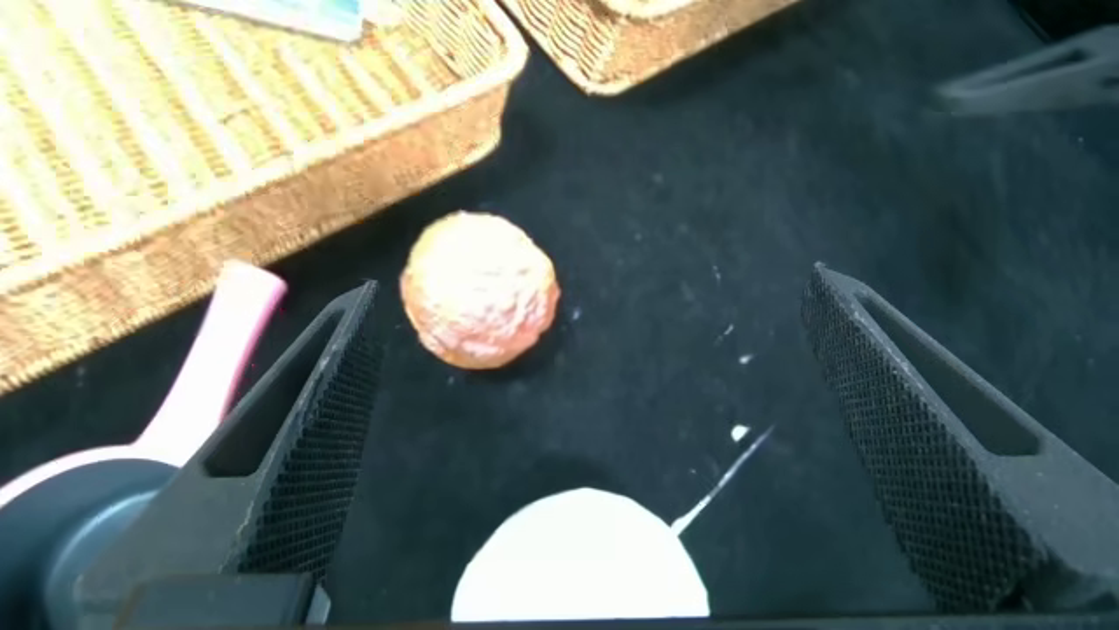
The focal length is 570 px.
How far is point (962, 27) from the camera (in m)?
0.55
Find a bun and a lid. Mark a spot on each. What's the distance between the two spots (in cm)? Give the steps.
Bun: pixel (481, 289), depth ≈ 24.7 cm
Lid: pixel (577, 560), depth ≈ 22.6 cm
Difference across the image ≈ 11.7 cm
Depth difference = 24.7 - 22.6 = 2.1 cm
Straight-line distance = sqrt(difference across the image^2 + depth difference^2) = sqrt(11.7^2 + 2.1^2) = 11.9 cm
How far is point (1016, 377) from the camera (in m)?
0.38
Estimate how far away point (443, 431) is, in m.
0.27
